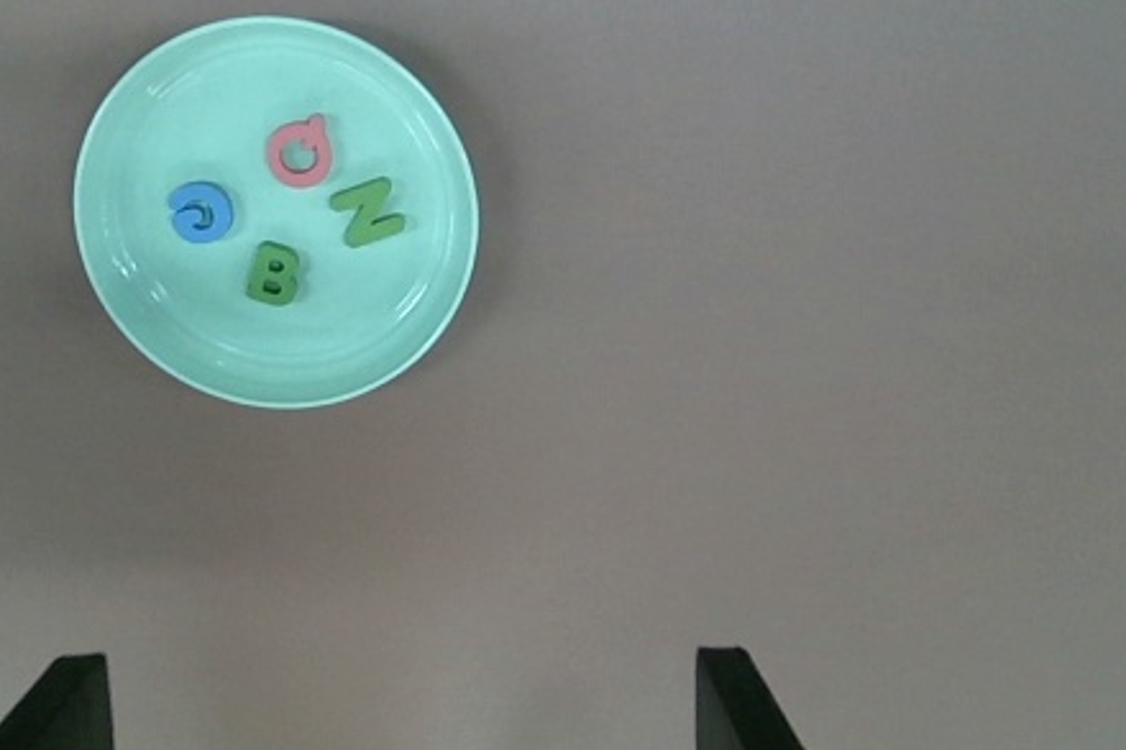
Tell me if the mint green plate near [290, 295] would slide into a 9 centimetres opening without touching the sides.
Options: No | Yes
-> No
